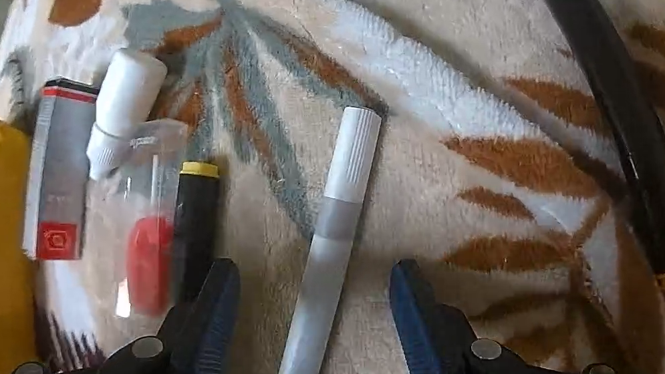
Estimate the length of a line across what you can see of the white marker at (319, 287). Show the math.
Physical size ≈ 1.3 cm
Edge pixels: (300, 282), (341, 293)
Size in the image = √((341 − 300)² + (293 − 282)²) = 42 px
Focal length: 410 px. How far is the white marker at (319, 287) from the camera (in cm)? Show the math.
Depth = focal length × physical size ÷ size in the image = 410 × 1.3 ÷ 42 = 12.7 cm
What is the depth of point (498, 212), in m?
0.106
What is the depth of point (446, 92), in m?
0.105
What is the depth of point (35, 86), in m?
0.252
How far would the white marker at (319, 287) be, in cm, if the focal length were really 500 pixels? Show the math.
Depth = focal length × physical size ÷ size in the image = 500 × 1.3 ÷ 42 = 15.5 cm
